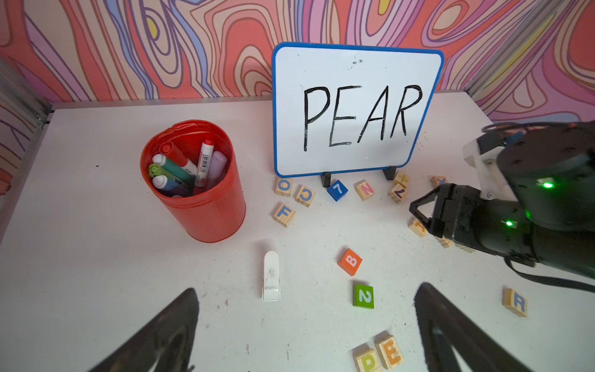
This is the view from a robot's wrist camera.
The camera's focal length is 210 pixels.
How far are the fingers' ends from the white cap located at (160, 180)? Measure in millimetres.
221 millimetres
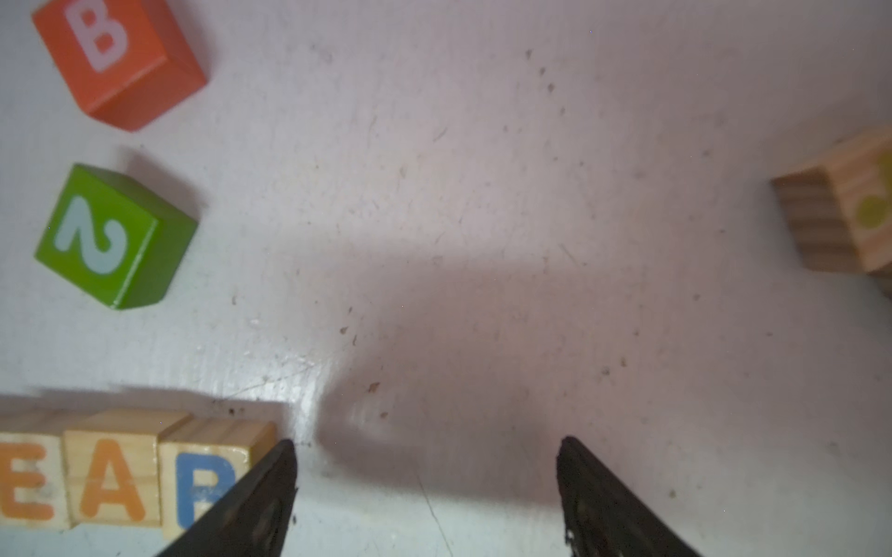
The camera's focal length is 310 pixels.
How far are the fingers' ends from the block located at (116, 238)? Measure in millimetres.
111 millimetres
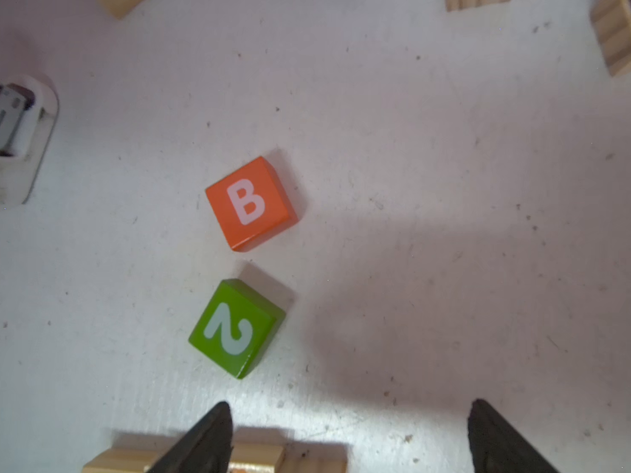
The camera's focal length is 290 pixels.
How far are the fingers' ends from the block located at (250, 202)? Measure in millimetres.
95 millimetres
